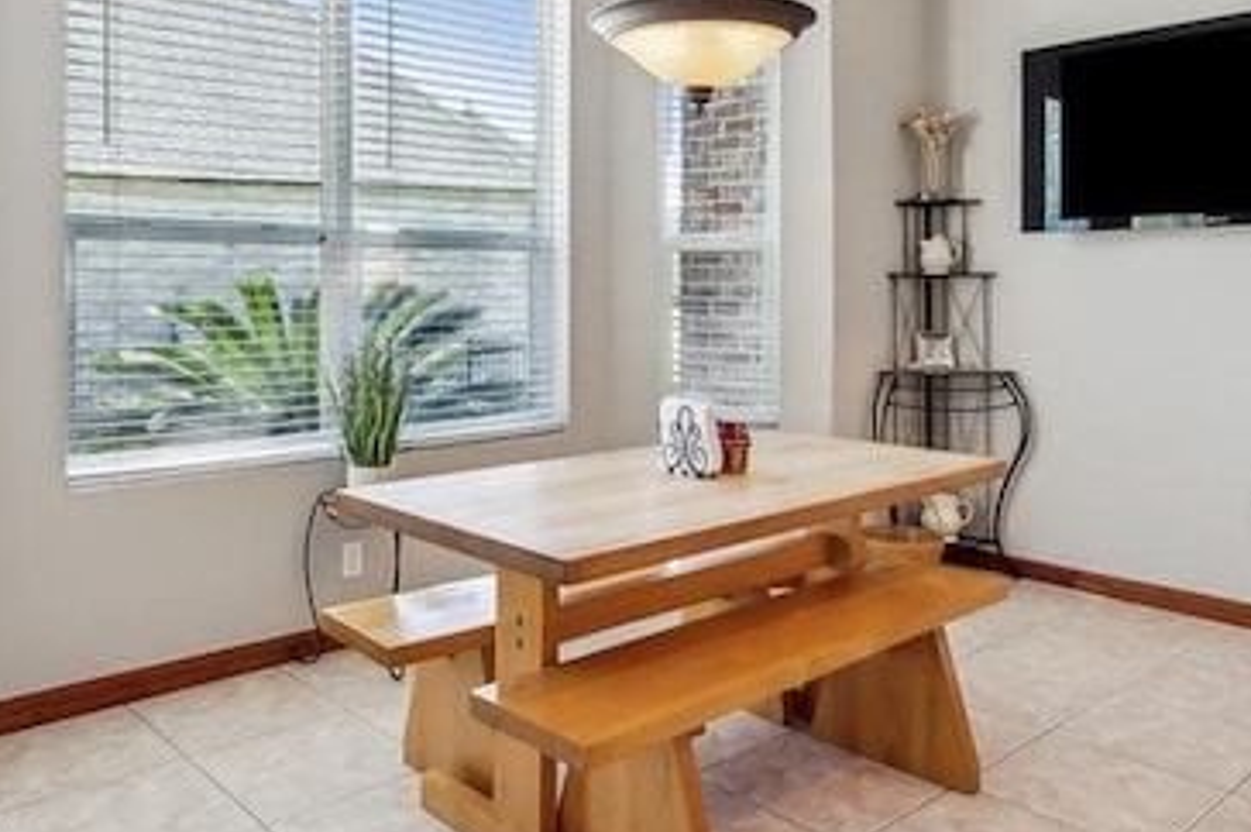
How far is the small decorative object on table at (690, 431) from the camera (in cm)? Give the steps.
Edges: (690, 396), (690, 478)
True size: about 19.9 cm
Apparent size = 478 - 396 = 82 px
Focal length: about 1110 px
Distance = focal length * true size / apparent size = 1110 * 19.9 / 82 = 269.4 cm
